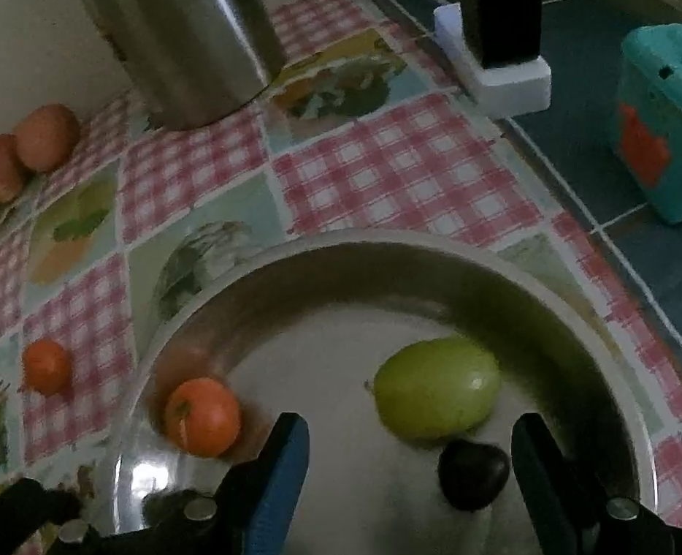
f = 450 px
The camera is separated from the green mango at (435, 387) by 16 centimetres.
Seen from the camera, the plum at (473, 474) lies at a depth of 15 centimetres.
The spot at (550, 120) is farther from the camera than the spot at (147, 473) by 6 centimetres.
The distance between the lens and the bowl at (336, 252) is 20 centimetres.
Along the camera's viewing axis, the spot at (477, 316) is 19 centimetres out.
Measured from the camera, the closer of the spot at (81, 389) and the spot at (281, 374) is the spot at (281, 374).
